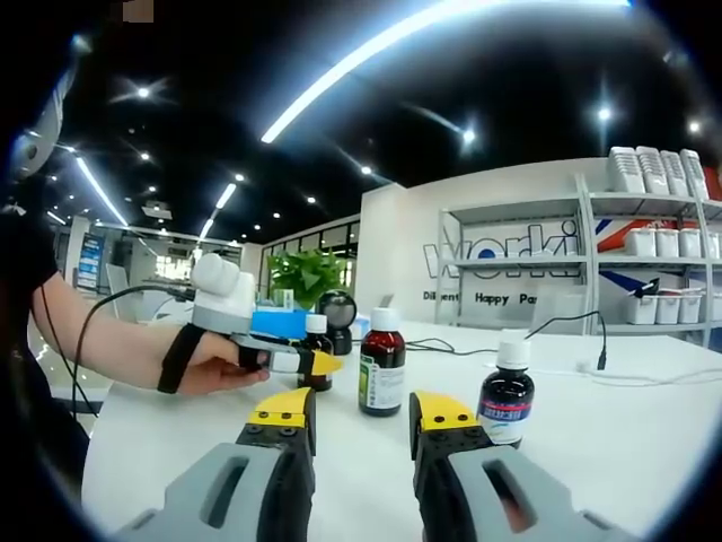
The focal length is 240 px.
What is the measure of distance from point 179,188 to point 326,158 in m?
3.265

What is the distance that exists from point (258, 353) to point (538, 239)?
8.966 feet

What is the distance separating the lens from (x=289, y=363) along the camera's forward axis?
226mm

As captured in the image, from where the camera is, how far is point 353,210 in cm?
465.8

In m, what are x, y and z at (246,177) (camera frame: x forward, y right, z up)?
(3.470, -2.142, 1.752)

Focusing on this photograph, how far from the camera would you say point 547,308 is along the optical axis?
1374mm

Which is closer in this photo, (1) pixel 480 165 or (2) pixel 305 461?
(2) pixel 305 461

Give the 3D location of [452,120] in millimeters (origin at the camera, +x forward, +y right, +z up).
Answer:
(2055, 890, 1715)

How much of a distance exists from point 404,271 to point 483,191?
151.5cm

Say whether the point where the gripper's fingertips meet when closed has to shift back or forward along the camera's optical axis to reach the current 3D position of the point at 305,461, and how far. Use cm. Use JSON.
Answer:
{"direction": "back", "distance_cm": 6.7}

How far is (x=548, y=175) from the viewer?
194.8cm

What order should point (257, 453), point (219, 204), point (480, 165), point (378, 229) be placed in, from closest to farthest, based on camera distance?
1. point (257, 453)
2. point (480, 165)
3. point (378, 229)
4. point (219, 204)

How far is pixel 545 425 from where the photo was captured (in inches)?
6.39

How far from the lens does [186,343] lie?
0.162 meters

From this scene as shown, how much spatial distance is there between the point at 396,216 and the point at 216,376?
335.9 centimetres

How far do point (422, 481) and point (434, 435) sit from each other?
0.018 meters

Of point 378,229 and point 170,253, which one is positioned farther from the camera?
point 170,253

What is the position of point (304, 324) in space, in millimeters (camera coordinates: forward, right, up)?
(568, -164, -112)

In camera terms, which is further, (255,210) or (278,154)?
(255,210)

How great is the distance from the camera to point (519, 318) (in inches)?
84.95

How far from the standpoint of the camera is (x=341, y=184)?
376.2 centimetres

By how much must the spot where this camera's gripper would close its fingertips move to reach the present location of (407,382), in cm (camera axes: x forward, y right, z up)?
(21.1, 4.6, -10.2)

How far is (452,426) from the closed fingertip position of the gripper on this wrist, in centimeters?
5.9

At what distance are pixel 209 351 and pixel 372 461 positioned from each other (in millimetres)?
172

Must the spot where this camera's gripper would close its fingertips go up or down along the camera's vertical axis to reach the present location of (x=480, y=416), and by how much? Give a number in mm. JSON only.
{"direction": "down", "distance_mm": 56}

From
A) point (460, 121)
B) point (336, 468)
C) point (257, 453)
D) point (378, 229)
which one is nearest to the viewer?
point (257, 453)

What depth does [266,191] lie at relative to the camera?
157.37 inches
